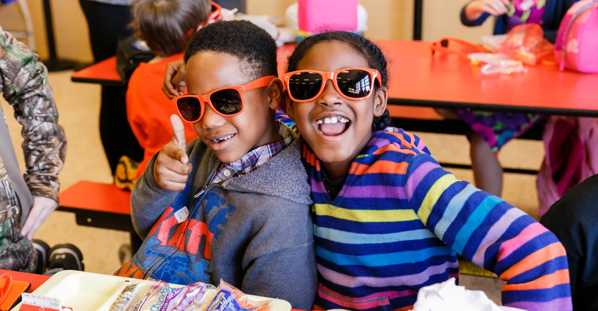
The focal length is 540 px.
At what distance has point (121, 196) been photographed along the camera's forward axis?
2.12 m

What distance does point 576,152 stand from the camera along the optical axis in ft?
7.61

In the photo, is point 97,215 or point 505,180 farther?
point 505,180

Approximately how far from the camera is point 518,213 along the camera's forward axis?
92cm

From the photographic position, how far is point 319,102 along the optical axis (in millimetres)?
1099

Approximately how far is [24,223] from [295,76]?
2.89ft

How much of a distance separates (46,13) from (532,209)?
15.6 feet

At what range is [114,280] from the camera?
96cm

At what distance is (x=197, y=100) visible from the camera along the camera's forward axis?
1.17 meters

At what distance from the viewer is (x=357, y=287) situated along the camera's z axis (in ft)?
3.74

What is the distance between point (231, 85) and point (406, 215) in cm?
46

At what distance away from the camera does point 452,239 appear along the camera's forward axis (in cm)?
97

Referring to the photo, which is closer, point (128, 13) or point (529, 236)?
point (529, 236)

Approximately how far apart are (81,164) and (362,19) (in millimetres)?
2218

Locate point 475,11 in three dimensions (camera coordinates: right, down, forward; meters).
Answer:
(0.85, -0.69, 2.61)

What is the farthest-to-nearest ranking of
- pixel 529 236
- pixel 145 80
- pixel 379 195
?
pixel 145 80 > pixel 379 195 > pixel 529 236

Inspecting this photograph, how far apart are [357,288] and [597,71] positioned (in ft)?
4.94

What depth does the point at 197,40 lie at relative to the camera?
4.04ft

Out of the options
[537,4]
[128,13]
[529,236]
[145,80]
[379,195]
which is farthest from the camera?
[128,13]

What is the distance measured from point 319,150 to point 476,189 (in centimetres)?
32

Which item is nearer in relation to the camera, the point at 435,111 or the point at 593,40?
the point at 593,40

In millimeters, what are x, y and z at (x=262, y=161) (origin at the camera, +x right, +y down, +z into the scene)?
(-84, 13, 1237)

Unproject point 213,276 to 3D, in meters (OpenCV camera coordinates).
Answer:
(-0.19, 0.27, 1.21)
